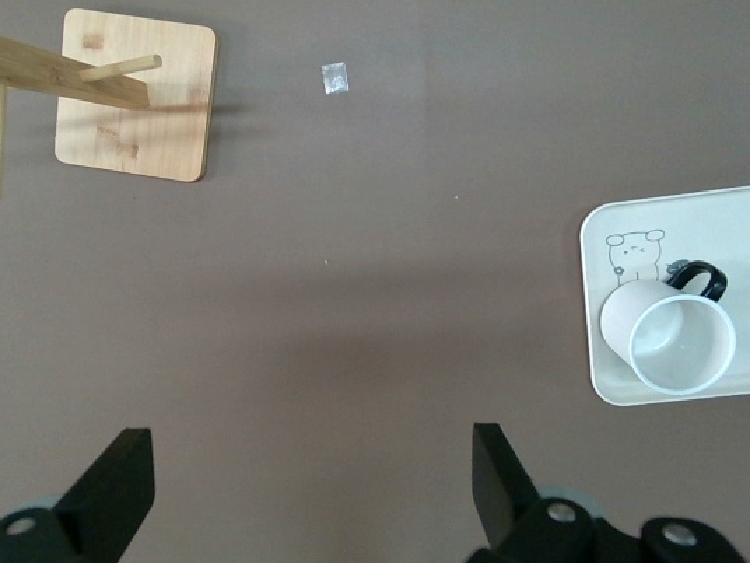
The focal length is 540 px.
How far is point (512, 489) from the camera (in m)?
0.115
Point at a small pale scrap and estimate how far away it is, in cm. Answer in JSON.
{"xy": [335, 73], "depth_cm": 55.4}
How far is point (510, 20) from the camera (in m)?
0.537
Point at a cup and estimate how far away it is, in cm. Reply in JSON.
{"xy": [676, 338], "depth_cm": 56.6}
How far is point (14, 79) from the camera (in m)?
0.360
